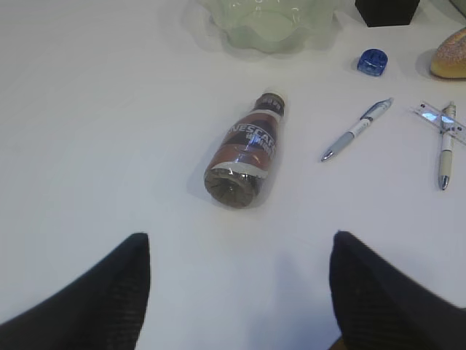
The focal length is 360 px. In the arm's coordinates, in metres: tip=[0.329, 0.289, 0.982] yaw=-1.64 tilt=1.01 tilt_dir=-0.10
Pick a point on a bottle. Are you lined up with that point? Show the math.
Bottle: pixel (246, 149)
Going straight down, the gripper lands: below the image
Gap right in the image ~ 0.017 m
Gap up in the image ~ 0.174 m
Image right, in the arm's axes = (cos(yaw), sin(yaw)) = (cos(-1.64), sin(-1.64)) = (-0.069, -0.998)
Image up, in the arm's axes = (-sin(yaw), cos(yaw)) = (0.998, -0.069)
Move = gap right * image right + gap up * image up = 0.017 * (-0.069, -0.998) + 0.174 * (0.998, -0.069) = (0.172, -0.029) m
Target = tip + move = (0.329, 0.289) + (0.172, -0.029) = (0.501, 0.260) m
Length of the move = sqrt(0.172**2 + (-0.029)**2) = 0.174 m
Lined up (within 0.02 m)? 0.174 >= 0.02, so no
